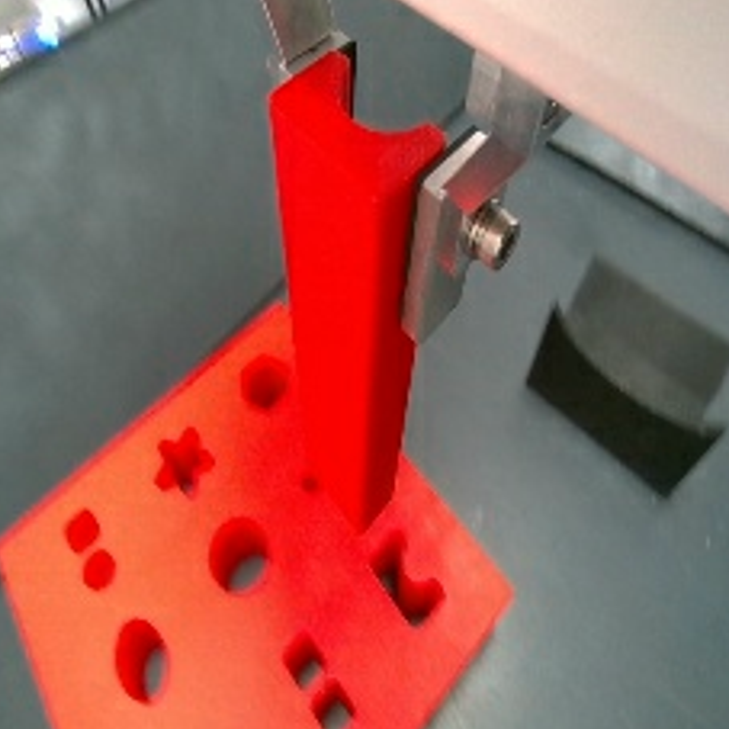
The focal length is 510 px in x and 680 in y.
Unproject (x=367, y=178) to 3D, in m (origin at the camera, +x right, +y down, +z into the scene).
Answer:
(0.001, -0.031, 0.112)

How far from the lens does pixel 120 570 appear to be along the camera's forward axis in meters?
0.300

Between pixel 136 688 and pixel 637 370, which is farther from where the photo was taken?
pixel 637 370

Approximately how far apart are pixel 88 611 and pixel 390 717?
0.181 metres

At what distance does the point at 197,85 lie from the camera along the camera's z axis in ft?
1.346

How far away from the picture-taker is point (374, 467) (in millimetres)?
194

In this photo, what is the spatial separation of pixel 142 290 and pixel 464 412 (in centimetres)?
26.8

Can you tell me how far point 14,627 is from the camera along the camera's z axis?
12.97 inches

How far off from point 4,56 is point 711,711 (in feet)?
2.581

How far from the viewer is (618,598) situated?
0.350m

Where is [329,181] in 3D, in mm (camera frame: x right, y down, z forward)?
(-9, -33, 119)

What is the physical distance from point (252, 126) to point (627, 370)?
1.169 feet

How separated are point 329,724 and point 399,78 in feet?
1.496

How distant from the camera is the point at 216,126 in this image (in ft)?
1.381

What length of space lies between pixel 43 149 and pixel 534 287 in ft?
1.359

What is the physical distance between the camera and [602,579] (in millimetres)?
356

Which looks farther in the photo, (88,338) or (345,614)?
(88,338)

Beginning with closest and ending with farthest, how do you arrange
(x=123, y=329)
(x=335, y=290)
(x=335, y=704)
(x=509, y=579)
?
(x=335, y=290) < (x=335, y=704) < (x=509, y=579) < (x=123, y=329)

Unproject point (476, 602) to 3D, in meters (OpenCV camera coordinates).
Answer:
(0.065, 0.104, 0.298)

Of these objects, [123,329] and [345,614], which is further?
[123,329]

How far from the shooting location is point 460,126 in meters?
0.576

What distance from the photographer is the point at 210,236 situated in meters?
0.421

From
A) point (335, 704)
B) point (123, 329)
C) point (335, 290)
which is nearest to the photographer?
point (335, 290)
